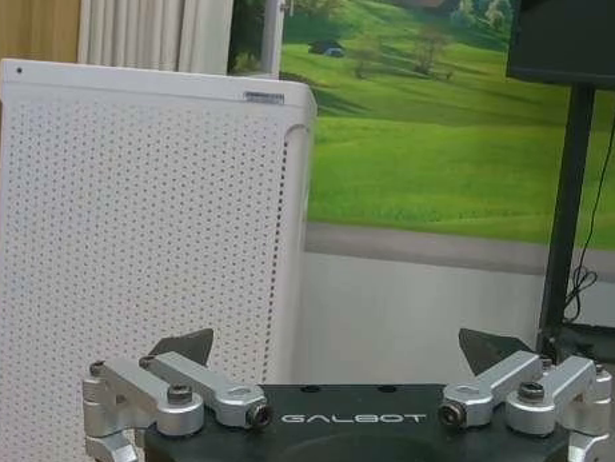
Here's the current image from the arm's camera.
Q: Which one is more in the foreground, the surface at (211, 220) or the surface at (118, 7)? Format: JSON
A: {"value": "surface at (211, 220)"}
Q: Which is farther away in this picture, the surface at (259, 216) or the surface at (356, 369)? Format: JSON
A: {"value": "surface at (356, 369)"}
Q: Can you tell me whether the surface at (274, 7) or the surface at (62, 178) is closer to the camera? Format: JSON
A: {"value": "surface at (62, 178)"}
Q: What depth would a depth sensor at the camera report for the white perforated appliance at (136, 293)? (in cm) Roughly is fine. Format: JSON
A: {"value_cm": 94}
